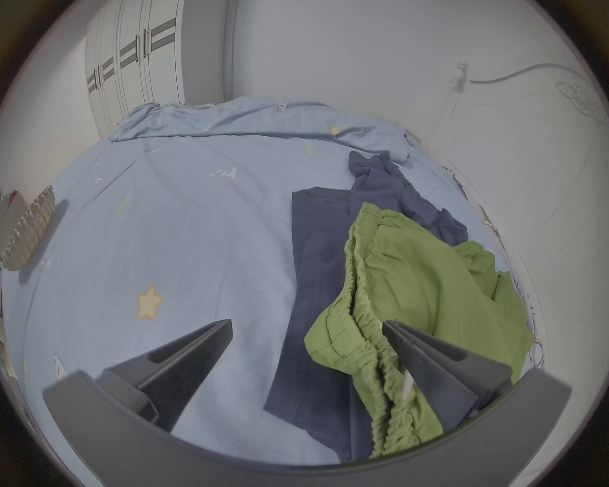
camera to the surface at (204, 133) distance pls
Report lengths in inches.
15.1 in or so.

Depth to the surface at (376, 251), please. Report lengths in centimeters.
The depth is 15.7 cm.

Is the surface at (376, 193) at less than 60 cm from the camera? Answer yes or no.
Yes.

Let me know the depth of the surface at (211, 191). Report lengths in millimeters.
Estimated at 234 mm.

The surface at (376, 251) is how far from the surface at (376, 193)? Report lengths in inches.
~5.4 in

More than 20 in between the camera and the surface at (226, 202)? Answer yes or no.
No.

